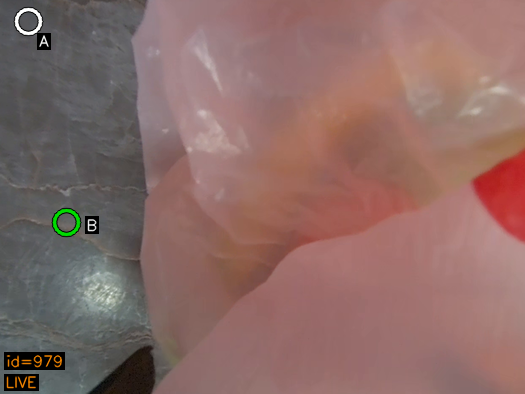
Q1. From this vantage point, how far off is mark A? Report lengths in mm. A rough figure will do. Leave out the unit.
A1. 133

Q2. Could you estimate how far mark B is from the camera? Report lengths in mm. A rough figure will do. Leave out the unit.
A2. 138

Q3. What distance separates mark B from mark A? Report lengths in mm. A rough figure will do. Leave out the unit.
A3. 81

